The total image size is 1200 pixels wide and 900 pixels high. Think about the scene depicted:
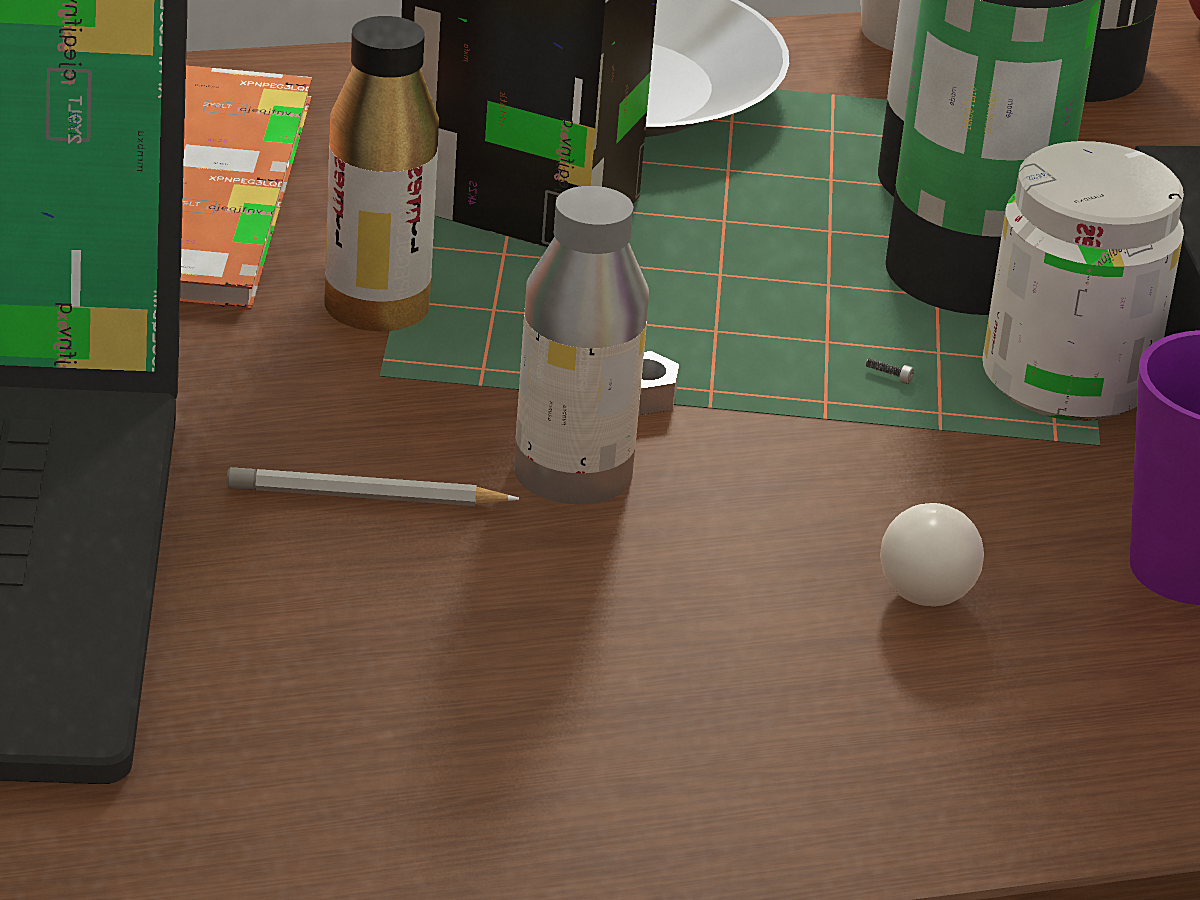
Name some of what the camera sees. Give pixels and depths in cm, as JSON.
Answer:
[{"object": "bottle", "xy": [582, 353], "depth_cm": 134.4}]

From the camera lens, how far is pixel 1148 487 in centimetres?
133.7

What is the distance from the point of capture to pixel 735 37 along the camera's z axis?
170.1cm

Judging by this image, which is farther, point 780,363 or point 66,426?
point 780,363

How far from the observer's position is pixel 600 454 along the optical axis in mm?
1372

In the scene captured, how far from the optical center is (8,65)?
1.366 meters

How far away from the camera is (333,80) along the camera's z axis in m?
1.668

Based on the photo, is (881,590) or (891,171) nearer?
(881,590)

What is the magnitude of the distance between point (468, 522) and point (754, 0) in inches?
34.31

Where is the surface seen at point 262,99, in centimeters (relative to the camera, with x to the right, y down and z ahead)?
(-15.8, -16.4, 162.3)

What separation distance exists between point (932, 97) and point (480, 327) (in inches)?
8.55

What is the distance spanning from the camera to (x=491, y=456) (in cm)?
140.7

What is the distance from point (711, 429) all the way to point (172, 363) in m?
0.223

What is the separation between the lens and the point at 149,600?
129.2 centimetres

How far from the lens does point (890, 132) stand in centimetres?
160.2

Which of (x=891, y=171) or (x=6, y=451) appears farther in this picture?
(x=891, y=171)

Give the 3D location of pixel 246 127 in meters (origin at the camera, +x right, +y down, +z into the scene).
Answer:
(-0.163, -0.149, 1.599)

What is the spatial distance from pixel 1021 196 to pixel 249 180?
0.356m
